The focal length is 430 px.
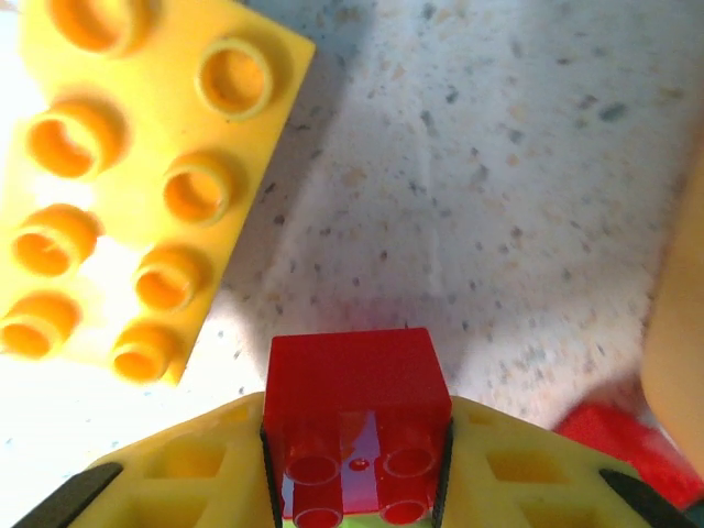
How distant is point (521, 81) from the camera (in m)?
0.078

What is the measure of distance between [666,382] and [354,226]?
8.4 cm

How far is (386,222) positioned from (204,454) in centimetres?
5.4

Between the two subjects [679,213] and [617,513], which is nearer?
[617,513]

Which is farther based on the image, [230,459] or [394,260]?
[394,260]

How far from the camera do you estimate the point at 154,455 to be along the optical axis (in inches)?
2.57

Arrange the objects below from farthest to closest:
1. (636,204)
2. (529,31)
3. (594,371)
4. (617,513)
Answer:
(594,371) > (636,204) > (529,31) > (617,513)

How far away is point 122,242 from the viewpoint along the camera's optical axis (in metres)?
0.062

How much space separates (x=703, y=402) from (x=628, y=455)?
0.097 ft

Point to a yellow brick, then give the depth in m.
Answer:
[132, 186], 0.058 m

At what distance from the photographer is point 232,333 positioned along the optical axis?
0.319 feet

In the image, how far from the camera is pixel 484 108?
0.079 metres

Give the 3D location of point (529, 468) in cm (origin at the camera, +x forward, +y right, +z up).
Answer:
(6.8, 2.9, -3.3)

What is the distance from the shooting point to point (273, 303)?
0.311 ft

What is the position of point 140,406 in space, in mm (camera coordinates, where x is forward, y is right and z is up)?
(105, -52, -35)

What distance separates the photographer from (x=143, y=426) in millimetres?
108

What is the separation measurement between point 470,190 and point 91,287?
0.070m

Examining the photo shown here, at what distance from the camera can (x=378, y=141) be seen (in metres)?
0.080
